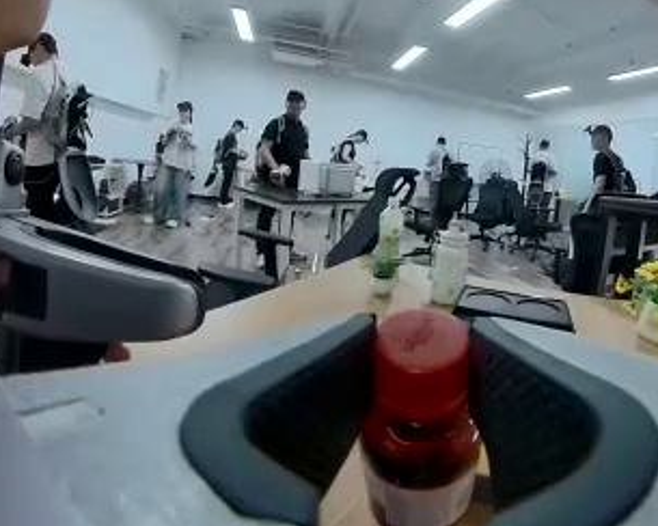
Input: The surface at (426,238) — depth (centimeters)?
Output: 359.6
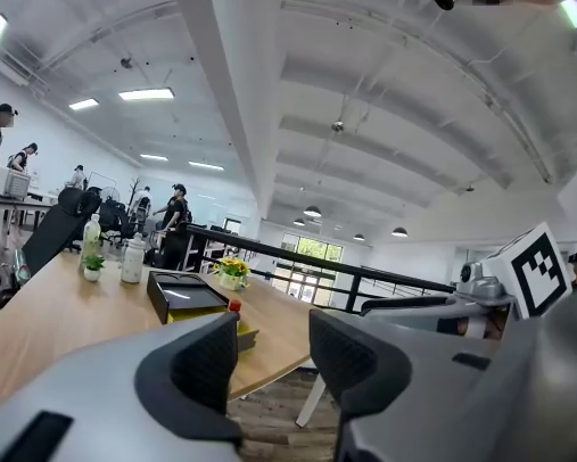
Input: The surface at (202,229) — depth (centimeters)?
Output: 136.3
